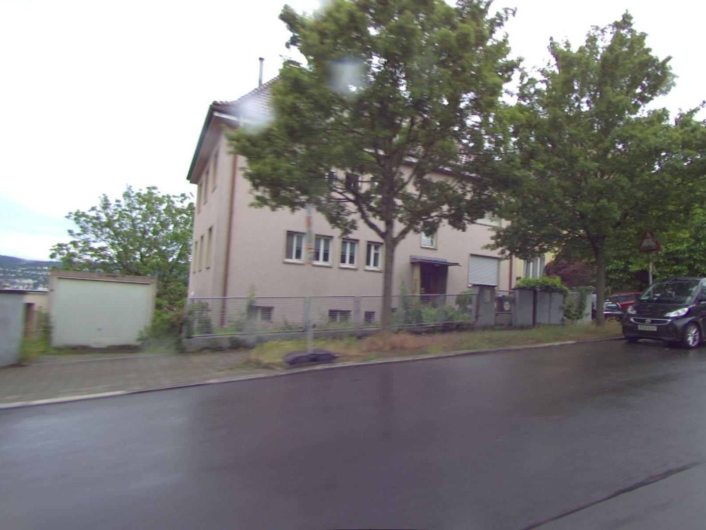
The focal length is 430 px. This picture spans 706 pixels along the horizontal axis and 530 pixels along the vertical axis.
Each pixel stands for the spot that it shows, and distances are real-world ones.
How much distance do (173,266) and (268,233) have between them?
828 inches

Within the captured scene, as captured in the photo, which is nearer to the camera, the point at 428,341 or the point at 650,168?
the point at 428,341

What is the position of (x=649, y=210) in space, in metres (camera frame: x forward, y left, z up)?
(11.34, -8.03, 1.40)

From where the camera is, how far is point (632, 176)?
1228cm

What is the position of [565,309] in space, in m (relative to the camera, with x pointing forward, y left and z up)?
(16.19, -8.17, -1.66)

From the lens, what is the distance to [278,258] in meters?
16.8

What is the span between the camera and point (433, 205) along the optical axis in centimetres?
1025

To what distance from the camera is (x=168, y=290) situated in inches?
1336

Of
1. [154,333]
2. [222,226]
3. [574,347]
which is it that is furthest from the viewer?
[222,226]

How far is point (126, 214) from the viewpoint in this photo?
1270 inches

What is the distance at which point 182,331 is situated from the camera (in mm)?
10480

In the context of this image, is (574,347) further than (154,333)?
No

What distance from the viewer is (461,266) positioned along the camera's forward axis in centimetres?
2042

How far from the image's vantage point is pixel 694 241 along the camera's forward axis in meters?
18.6

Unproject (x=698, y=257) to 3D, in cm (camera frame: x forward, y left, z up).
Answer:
(1860, -1547, 33)

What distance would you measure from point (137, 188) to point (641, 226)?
1322 inches

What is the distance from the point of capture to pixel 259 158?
8517mm

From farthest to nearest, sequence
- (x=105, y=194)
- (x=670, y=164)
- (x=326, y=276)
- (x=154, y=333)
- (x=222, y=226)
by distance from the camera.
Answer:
(x=105, y=194), (x=326, y=276), (x=222, y=226), (x=154, y=333), (x=670, y=164)

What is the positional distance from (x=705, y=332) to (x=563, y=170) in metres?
4.86

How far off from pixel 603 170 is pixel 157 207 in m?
31.3

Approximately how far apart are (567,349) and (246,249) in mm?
11486

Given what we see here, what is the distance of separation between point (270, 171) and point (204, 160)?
14161 mm

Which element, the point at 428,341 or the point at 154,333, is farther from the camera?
the point at 154,333
